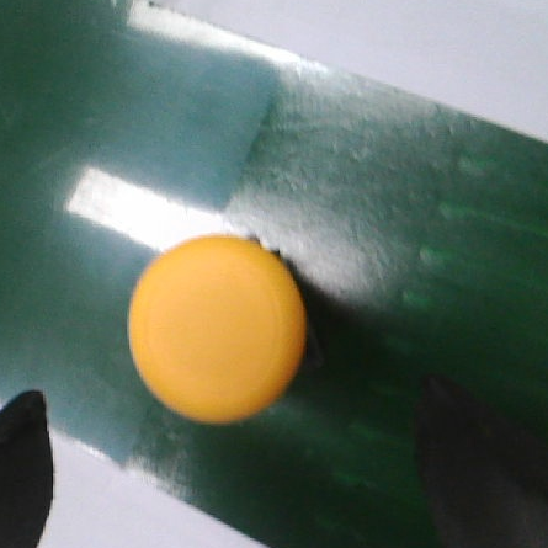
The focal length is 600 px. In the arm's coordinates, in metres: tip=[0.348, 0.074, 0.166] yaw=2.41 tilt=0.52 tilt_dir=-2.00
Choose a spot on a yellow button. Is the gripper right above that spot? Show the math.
Yellow button: at (218, 319)
Where the gripper would land: (249, 425)
Error right in the image ≈ -0.006 m
Error up in the image ≈ 0.022 m
Image right, in the arm's axes = (cos(yaw), sin(yaw)) = (cos(2.41), sin(2.41)) = (-0.744, 0.668)
Image up, in the arm's axes = (-sin(yaw), cos(yaw)) = (-0.668, -0.744)
Move = error right × image right + error up × image up = -0.006 × (-0.744, 0.668) + 0.022 × (-0.668, -0.744) = (-0.010, -0.020) m
Goal = tip + move = (0.348, 0.074) + (-0.010, -0.020) = (0.338, 0.054) m
Distance to move = √((-0.010)² + (-0.020)²) = 0.022 m
Lined up (within 0.02 m)? 0.022 ≥ 0.02, so no
